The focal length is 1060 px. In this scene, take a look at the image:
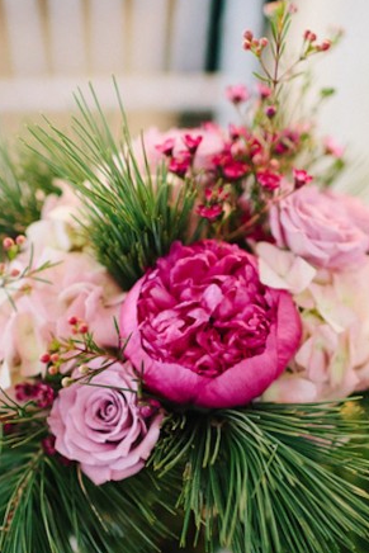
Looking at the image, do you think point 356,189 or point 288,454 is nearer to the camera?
point 288,454

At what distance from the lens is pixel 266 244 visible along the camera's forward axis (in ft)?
1.95

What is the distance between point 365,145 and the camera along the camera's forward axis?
2500 mm

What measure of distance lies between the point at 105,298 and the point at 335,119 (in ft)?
7.07

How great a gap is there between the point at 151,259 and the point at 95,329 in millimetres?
54

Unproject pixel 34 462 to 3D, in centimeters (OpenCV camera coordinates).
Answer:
(-8, 10, 56)

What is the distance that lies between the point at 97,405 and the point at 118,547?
0.08m

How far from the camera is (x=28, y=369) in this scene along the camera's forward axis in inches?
23.1

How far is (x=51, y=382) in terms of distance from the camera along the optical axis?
592mm

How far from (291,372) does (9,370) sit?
15 cm

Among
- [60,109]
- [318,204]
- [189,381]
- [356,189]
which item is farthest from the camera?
[60,109]

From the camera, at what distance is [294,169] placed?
0.65 meters

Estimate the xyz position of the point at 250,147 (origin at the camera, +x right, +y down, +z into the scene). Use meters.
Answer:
(0.04, -0.08, 0.64)

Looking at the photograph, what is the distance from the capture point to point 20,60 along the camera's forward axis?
2.22 metres

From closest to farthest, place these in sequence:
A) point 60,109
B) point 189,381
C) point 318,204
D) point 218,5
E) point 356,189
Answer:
point 189,381 < point 318,204 < point 356,189 < point 60,109 < point 218,5

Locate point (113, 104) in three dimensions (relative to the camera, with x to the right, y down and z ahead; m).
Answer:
(-0.18, -0.43, 2.72)

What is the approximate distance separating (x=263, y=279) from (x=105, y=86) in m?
2.04

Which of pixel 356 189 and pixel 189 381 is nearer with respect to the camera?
pixel 189 381

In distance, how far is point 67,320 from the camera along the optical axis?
0.57m

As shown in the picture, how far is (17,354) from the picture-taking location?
59 cm

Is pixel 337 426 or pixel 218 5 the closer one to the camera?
pixel 337 426

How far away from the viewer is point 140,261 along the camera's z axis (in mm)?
603

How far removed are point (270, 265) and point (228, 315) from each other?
49 millimetres
